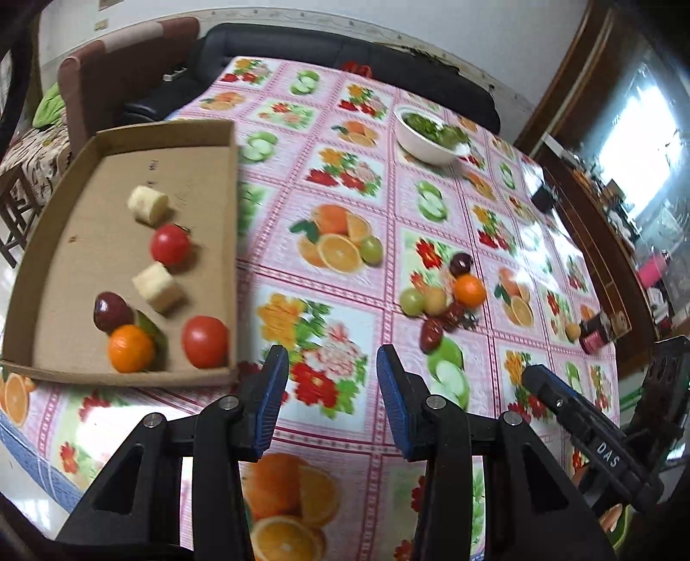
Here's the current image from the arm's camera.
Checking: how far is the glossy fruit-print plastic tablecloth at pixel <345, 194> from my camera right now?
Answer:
About 0.300 m
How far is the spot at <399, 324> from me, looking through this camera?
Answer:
About 0.225 m
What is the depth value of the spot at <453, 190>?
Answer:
About 0.374 m
